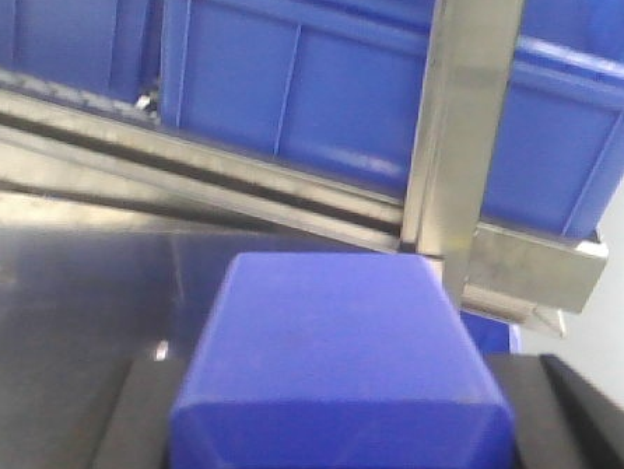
> Please compute the straight-line distance between point (34, 371) and point (574, 283). I need it in centimetres. Tell me briefly.
Straight line: 45.1 centimeters.
> Please compute the straight-line distance between point (88, 308) and point (228, 27). I need it in centimetres. Tell me briefly.
Straight line: 26.8 centimeters.
> Please compute the straight-line distance between point (69, 17) and point (602, 347). I need it in centimetres. Tell me briefly.
Straight line: 128.9 centimeters.
> In terms of depth, which comes first from the camera: point (69, 17) or point (88, 308)? Tell me briefly.
That's point (88, 308).
> Give the range difference of point (602, 347) relative to point (34, 371). I need it in centimetres. Tell me briefly.
I'd say 106.7 centimeters.
> Point (364, 382) is how far from the camera? I need it in centimetres. Tell me briefly.
Roughly 8.6 centimeters from the viewpoint.
> What's the camera depth reading for point (574, 283)? I need it in centimetres. Tell me briefly.
It's roughly 62.7 centimeters from the lens.
